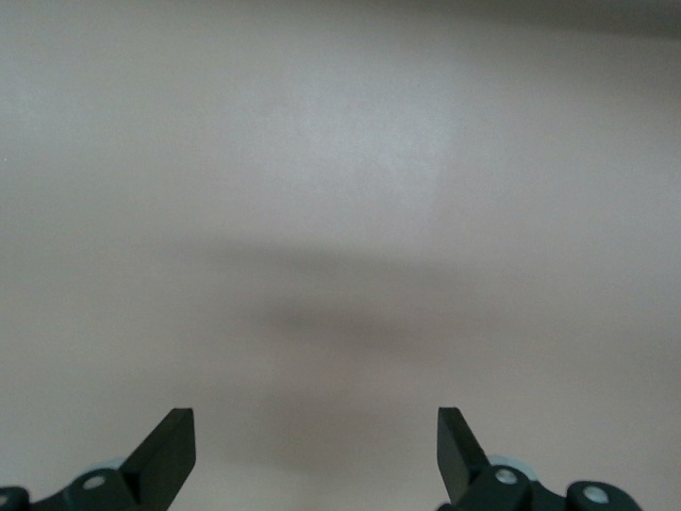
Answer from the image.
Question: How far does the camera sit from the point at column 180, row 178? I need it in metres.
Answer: 0.552 m

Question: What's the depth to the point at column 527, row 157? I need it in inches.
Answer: 21.1 in

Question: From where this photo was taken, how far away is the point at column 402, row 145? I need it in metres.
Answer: 0.538 m

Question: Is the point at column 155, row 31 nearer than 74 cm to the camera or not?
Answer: yes

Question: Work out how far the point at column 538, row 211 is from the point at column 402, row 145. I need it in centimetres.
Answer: 20.2 cm

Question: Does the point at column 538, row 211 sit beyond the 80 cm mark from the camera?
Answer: no

